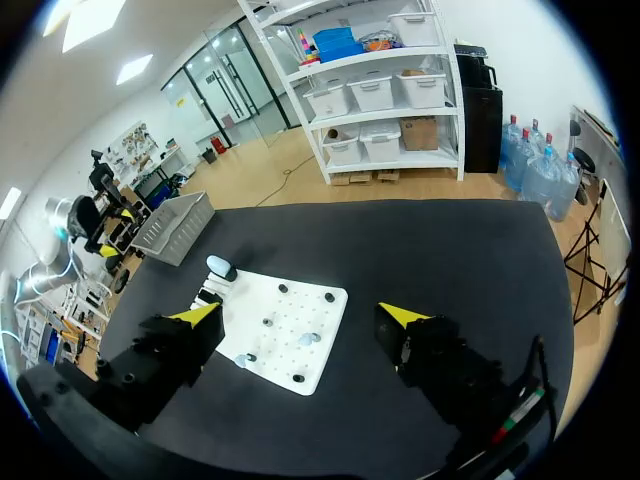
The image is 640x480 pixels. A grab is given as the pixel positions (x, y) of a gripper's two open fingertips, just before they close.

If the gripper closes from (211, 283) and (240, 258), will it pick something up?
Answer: Yes

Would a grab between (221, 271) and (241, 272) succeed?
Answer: No

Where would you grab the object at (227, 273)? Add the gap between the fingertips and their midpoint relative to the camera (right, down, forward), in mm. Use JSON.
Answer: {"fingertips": [[218, 281], [230, 261]], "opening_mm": 48, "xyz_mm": [-157, 72, 376]}

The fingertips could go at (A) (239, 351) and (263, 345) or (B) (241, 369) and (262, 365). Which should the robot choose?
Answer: B

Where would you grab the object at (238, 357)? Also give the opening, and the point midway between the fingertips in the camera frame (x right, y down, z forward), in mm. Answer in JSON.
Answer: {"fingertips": [[236, 366], [266, 364]], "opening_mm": 52, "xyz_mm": [-81, 189, 251]}

